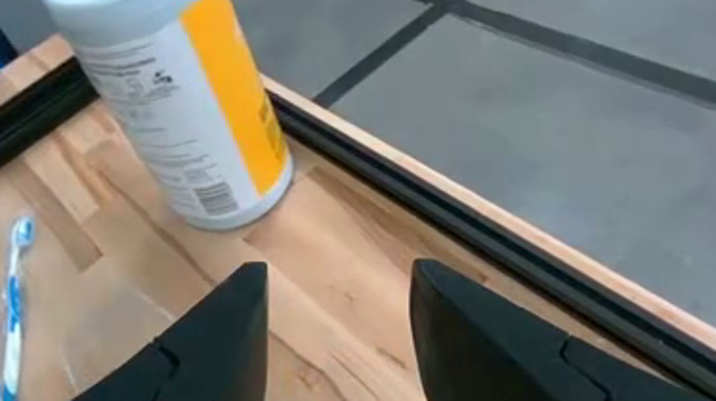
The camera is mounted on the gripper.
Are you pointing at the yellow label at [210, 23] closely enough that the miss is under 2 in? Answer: no
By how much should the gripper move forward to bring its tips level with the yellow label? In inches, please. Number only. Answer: 11.5
